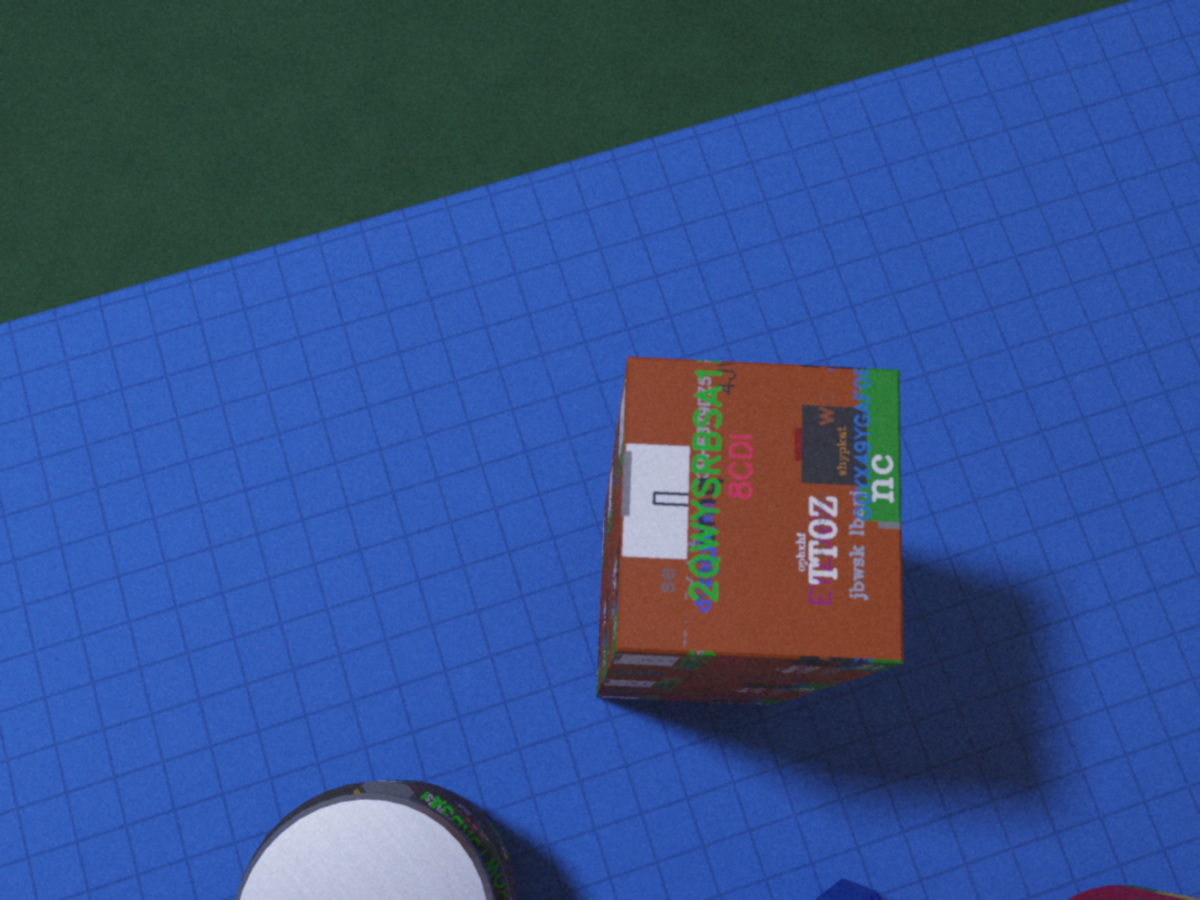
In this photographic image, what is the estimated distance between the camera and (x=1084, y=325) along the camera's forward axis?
0.556 m

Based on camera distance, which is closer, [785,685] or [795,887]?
[785,685]

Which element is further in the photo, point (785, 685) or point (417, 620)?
point (417, 620)

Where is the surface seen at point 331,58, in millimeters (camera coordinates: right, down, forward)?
(-305, -445, 1500)

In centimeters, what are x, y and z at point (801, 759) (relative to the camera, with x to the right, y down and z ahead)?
(7.8, 12.0, 51.1)

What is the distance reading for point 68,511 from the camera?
1.726 ft

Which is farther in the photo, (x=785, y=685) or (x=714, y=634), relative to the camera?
(x=785, y=685)

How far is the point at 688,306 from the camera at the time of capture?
553mm

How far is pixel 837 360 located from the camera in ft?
1.803

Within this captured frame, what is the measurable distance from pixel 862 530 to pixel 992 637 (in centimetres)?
22.8

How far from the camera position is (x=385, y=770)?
1.659ft

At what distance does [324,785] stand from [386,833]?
104 millimetres

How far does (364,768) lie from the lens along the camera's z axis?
0.506 m

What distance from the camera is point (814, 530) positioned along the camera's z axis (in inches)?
12.68

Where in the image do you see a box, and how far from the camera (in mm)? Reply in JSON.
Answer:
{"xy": [750, 531], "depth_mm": 321}

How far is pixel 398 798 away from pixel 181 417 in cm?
20.4

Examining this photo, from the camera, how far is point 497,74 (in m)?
1.501
